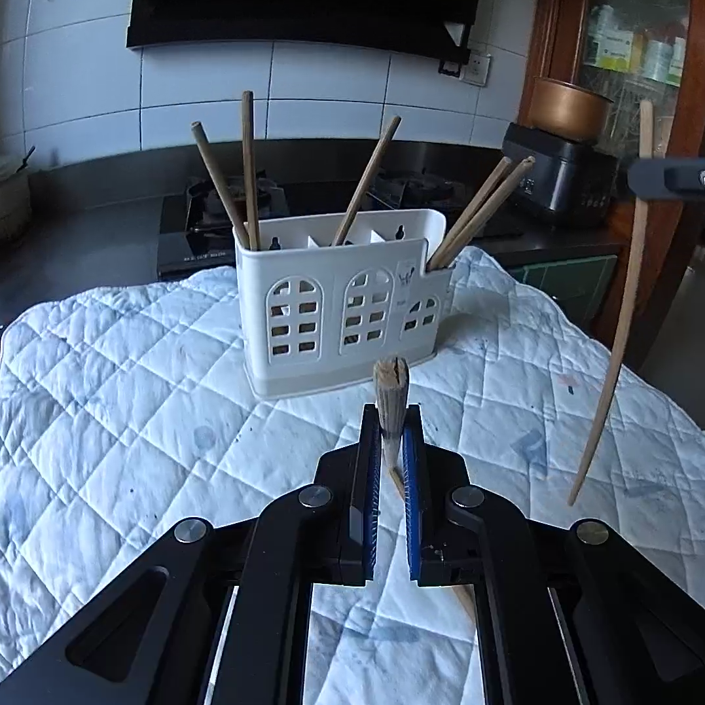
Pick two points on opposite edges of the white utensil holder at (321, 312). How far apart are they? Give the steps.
True size ≈ 15.4 cm
Opposite edges: (338, 214), (353, 382)
Size in the image = √((353 − 338)² + (382 − 214)²) = 169 px
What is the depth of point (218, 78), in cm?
79.1
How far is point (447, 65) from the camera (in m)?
1.037
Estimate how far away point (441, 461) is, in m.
0.096
